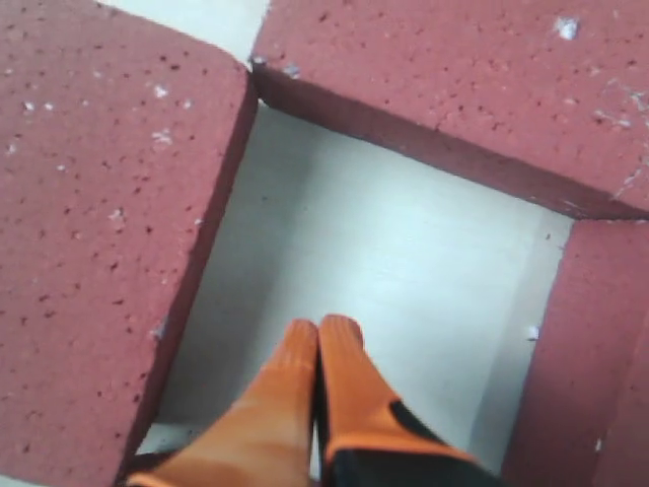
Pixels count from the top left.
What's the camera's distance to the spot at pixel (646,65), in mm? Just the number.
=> 141
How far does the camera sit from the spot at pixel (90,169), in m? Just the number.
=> 0.127
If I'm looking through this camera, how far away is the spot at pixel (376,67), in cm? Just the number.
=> 13.3
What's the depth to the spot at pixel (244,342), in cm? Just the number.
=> 17.9
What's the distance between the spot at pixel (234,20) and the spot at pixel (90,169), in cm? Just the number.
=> 8.2
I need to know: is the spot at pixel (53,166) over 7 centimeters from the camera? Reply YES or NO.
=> YES.
